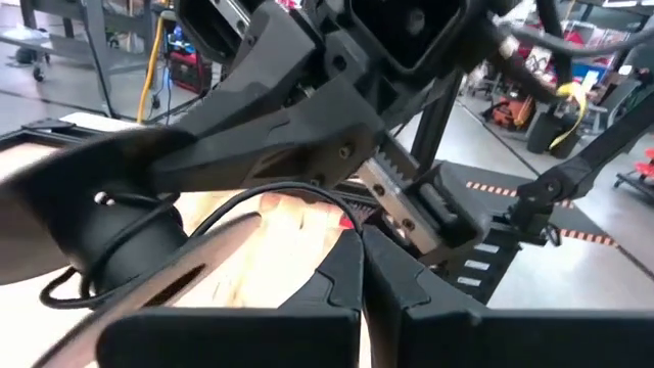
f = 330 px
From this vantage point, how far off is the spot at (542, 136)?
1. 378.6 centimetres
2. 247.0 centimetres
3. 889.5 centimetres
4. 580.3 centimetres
1
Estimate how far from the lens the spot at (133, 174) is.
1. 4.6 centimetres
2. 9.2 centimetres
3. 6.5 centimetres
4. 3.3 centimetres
2
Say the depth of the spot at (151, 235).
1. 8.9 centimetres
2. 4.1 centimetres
1
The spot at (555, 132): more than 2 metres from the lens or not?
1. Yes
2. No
1
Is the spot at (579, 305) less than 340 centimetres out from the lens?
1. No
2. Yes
2
